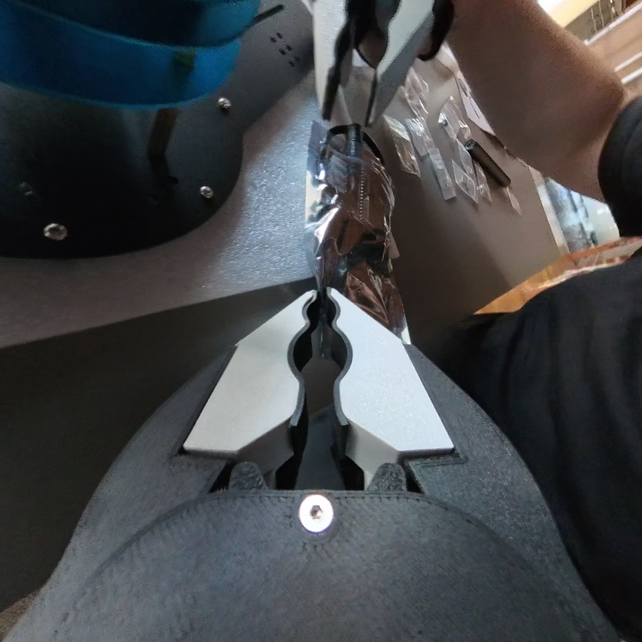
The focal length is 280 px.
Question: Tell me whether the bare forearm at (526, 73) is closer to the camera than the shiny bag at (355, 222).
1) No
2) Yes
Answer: 1

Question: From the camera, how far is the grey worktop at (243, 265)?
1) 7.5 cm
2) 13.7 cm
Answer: 2

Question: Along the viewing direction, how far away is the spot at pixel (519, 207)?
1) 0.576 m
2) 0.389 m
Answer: 1

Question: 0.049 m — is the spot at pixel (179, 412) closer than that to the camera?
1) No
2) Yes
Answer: 1

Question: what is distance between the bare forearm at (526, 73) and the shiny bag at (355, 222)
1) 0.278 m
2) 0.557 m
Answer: 1

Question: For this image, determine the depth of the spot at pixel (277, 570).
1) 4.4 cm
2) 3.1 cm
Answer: 1

